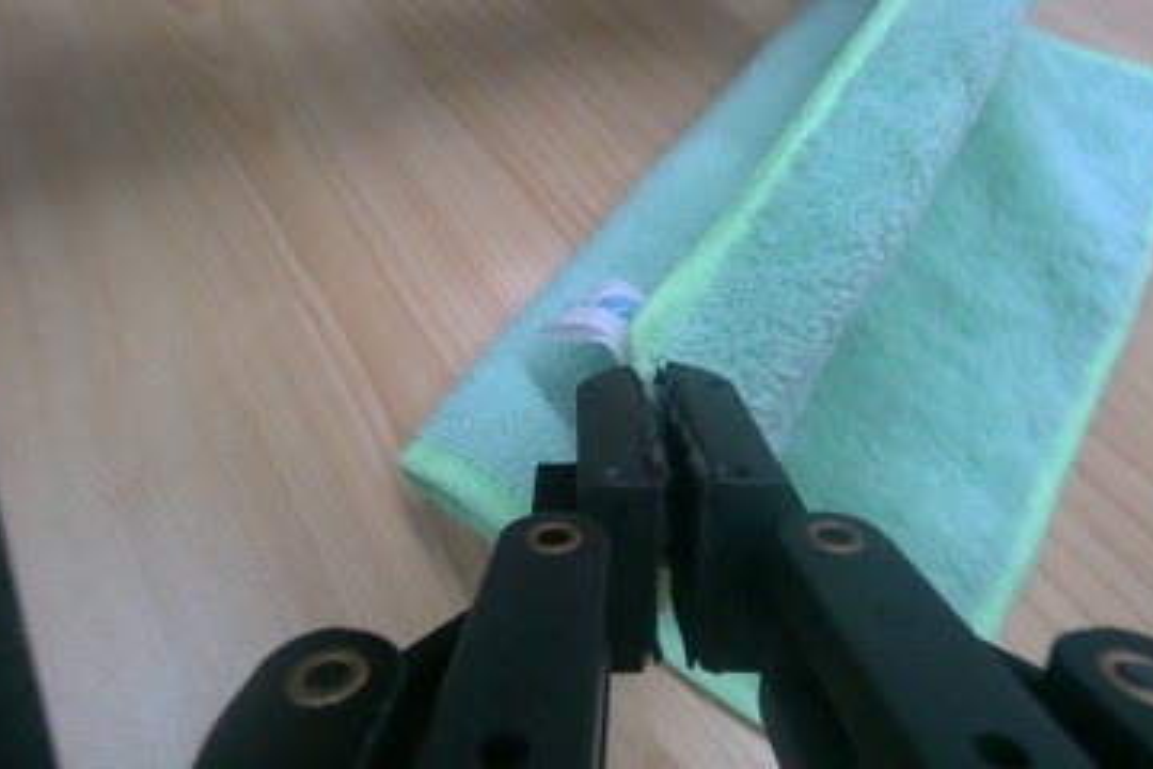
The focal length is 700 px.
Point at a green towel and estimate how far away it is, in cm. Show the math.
Location: (885, 238)
Edges: (616, 213), (1098, 398)
Apparent size = sqrt((1098 - 616)**2 + (398 - 213)**2) = 516 px
Actual size ~ 13.4 cm
Distance from the camera = focal length * actual size / apparent size = 700 * 13.4 / 516 = 18.2 cm
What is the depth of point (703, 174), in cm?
20.4
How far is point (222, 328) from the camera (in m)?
0.19
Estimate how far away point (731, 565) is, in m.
0.08
